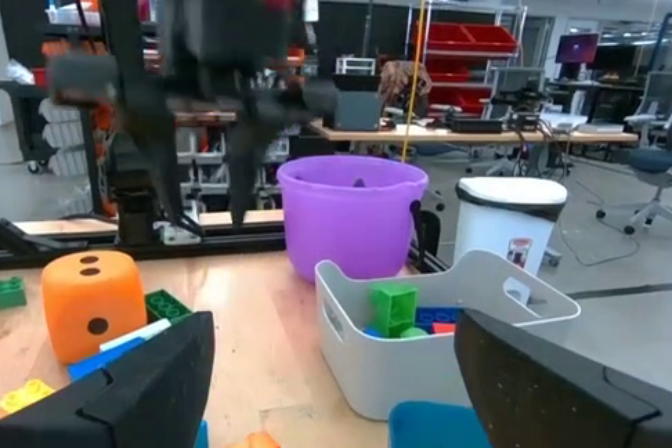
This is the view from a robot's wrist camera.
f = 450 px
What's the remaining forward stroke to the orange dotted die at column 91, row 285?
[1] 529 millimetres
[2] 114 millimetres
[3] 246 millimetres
[3]
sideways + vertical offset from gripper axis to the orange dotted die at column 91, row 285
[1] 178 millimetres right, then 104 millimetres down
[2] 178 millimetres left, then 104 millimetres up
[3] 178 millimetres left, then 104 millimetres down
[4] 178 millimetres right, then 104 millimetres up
[3]
